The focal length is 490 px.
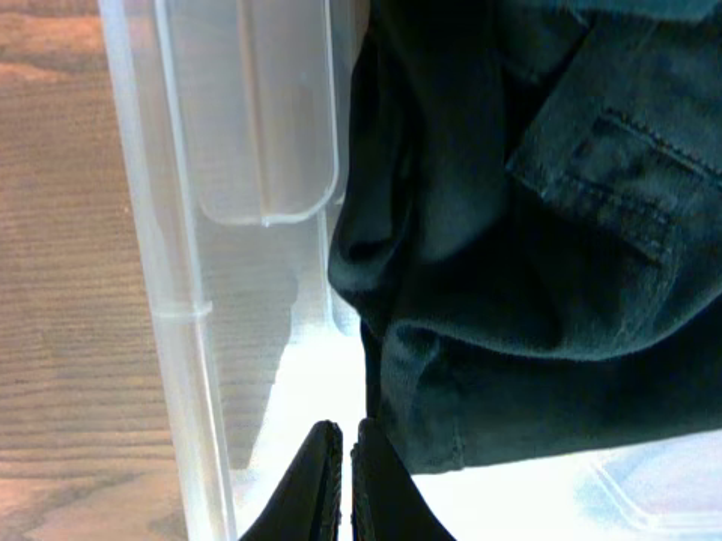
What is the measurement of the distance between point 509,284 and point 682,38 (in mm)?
99

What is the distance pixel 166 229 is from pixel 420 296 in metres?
0.11

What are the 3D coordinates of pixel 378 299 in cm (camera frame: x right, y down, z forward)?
(0.6, 1.1, 18.9)

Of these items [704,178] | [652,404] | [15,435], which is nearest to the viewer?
[704,178]

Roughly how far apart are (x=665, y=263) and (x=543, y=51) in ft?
0.29

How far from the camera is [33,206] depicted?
0.641 ft

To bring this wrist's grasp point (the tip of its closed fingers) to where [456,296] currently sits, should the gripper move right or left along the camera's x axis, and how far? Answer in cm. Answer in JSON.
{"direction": "right", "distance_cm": 4.1}

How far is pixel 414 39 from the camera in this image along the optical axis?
168mm

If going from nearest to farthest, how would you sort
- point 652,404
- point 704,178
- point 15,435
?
point 704,178 → point 652,404 → point 15,435

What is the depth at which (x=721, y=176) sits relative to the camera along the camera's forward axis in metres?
0.17

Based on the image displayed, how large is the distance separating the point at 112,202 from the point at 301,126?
85mm

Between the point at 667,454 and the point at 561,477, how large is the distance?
0.163 feet

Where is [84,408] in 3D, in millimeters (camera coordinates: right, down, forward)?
(-130, 65, 221)

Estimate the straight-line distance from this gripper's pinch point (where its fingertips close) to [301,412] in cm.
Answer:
13.4

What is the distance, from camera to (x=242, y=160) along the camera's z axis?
19.3 centimetres

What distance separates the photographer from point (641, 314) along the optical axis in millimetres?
181

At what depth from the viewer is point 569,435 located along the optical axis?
0.677 feet

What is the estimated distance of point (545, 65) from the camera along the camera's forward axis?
17.0 centimetres

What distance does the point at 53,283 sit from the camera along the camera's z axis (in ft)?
0.67

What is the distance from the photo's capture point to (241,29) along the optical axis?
0.590ft

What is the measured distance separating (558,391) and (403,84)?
136 mm

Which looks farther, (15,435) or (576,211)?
(15,435)

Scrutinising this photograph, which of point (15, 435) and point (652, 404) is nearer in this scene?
point (652, 404)

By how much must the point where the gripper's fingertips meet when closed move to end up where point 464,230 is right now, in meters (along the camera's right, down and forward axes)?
(0.044, -0.049, 0.087)

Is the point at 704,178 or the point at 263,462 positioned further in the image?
the point at 263,462

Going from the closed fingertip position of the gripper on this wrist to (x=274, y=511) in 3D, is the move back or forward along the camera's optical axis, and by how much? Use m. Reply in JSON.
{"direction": "back", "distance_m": 0.035}

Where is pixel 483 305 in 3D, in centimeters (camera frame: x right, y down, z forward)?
(4.5, 1.3, 18.3)
